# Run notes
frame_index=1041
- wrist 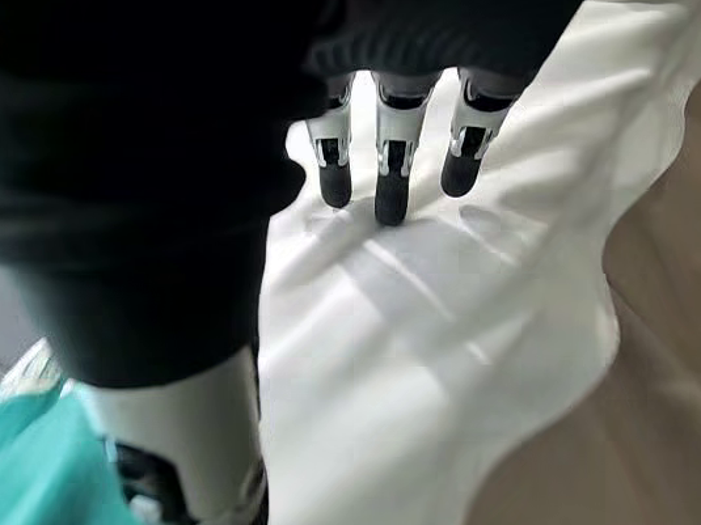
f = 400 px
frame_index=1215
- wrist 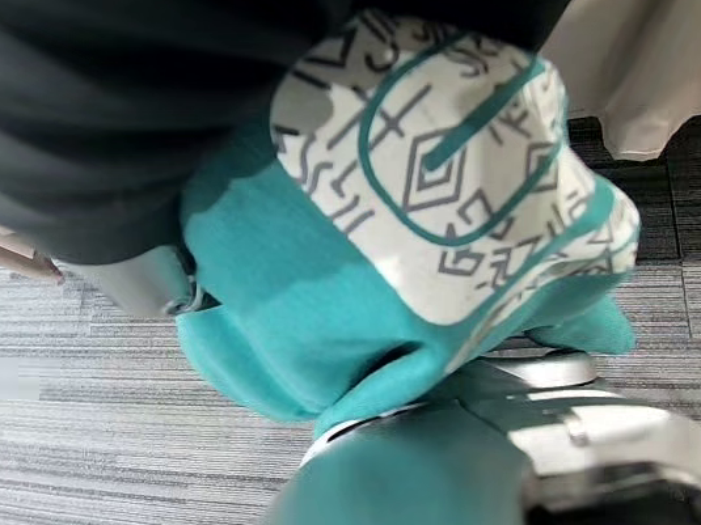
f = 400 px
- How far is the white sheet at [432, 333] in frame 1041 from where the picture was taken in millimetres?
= 170
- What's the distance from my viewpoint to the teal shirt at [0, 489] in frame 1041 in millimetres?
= 148
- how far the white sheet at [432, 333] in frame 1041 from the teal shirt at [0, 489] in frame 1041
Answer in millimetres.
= 183
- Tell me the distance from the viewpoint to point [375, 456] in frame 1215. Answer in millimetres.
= 93
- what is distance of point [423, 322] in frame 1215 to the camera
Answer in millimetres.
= 89
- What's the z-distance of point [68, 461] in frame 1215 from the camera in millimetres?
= 752
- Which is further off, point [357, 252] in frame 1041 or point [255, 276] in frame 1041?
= point [357, 252] in frame 1041
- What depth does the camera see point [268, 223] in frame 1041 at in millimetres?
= 64
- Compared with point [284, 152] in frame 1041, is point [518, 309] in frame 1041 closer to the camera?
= nope
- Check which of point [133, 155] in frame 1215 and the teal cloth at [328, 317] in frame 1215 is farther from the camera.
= teal cloth at [328, 317] in frame 1215
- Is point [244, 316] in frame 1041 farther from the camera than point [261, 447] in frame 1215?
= nope
